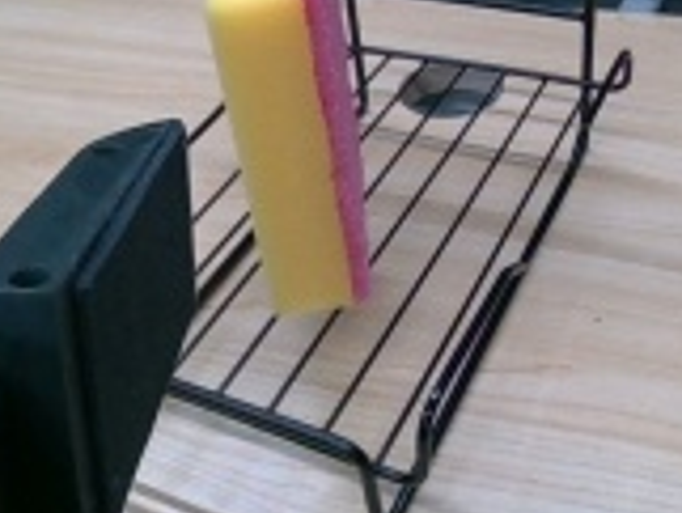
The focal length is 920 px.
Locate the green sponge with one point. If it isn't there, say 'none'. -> none
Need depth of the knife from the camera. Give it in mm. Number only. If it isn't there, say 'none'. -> none
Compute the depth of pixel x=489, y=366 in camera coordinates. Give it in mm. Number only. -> 306
